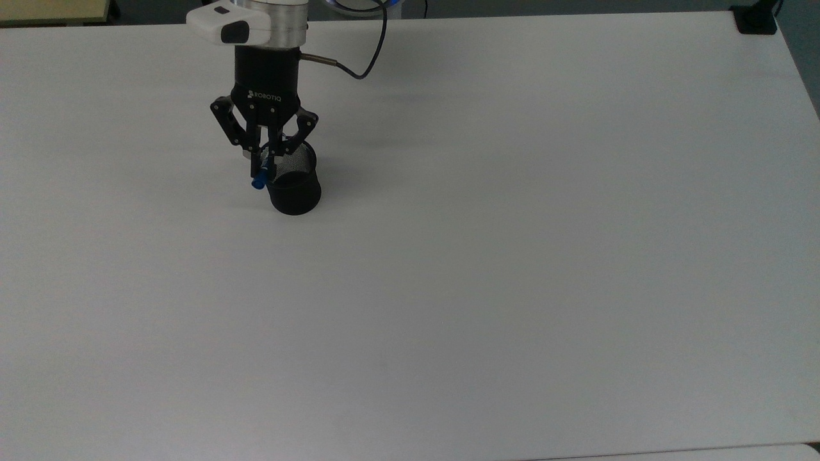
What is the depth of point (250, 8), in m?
0.618
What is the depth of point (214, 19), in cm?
60.1
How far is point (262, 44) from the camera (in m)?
0.649
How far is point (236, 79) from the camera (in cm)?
68.4
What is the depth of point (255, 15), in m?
0.614
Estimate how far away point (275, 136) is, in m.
0.720
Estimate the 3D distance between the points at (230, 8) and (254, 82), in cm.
8.4
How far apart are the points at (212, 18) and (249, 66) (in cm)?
7.0
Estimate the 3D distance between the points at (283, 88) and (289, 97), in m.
0.022
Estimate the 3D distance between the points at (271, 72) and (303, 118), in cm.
7.6
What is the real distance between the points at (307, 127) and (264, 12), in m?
0.150
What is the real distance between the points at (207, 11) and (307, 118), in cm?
16.4
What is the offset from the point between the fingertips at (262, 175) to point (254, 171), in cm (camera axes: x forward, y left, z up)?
-1.2, 0.8, 0.5
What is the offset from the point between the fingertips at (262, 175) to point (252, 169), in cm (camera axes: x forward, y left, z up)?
-1.6, 1.0, 0.6
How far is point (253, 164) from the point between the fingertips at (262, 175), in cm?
2.5
